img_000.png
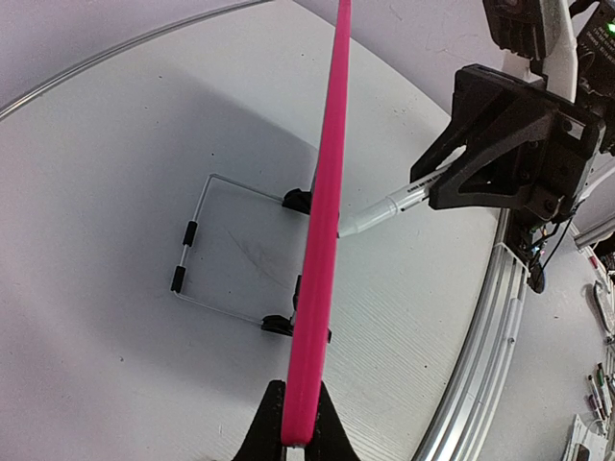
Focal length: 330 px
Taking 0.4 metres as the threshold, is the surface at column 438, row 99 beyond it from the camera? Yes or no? yes
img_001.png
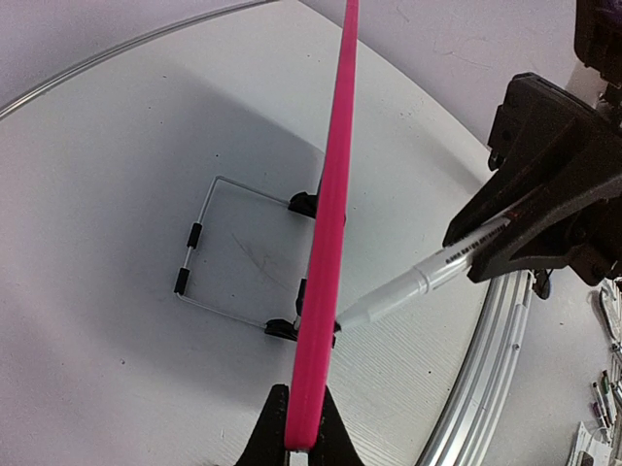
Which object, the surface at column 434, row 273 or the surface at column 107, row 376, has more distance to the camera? the surface at column 107, row 376
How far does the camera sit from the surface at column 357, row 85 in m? 0.595 metres
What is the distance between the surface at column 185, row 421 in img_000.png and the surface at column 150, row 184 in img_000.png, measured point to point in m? 0.264 metres
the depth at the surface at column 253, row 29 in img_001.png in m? 0.576 metres
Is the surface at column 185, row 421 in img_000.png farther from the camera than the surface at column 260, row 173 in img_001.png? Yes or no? no
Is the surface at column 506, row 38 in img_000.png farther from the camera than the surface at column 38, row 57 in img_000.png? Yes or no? no
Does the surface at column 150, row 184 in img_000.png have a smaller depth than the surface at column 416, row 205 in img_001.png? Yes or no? yes
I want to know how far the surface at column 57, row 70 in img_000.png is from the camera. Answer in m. 0.391 metres
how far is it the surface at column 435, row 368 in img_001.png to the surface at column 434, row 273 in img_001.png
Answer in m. 0.361 metres
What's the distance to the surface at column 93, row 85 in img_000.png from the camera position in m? 0.394 metres
